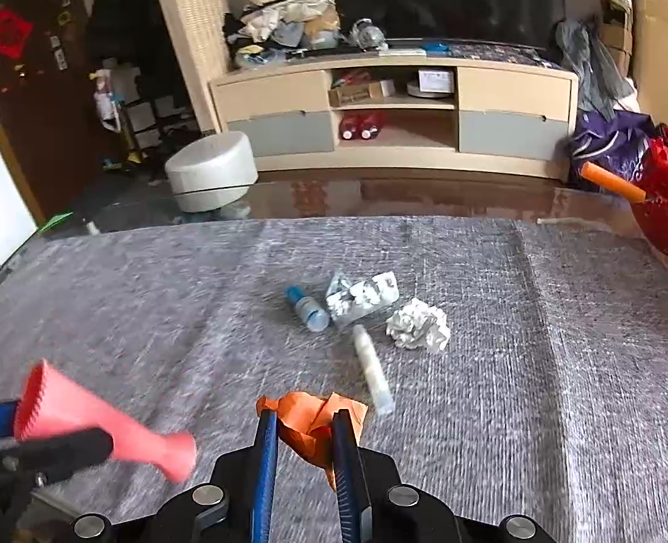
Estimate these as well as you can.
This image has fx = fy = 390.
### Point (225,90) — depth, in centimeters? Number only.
147.9

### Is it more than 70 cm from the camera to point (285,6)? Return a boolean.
True

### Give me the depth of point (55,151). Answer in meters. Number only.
1.818

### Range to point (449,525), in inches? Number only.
2.5

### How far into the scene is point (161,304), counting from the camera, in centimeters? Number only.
39.0

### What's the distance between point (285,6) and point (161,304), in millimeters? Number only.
1613

